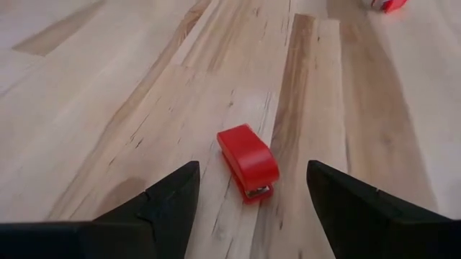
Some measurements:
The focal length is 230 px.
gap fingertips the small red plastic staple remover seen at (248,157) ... 0.8 cm.
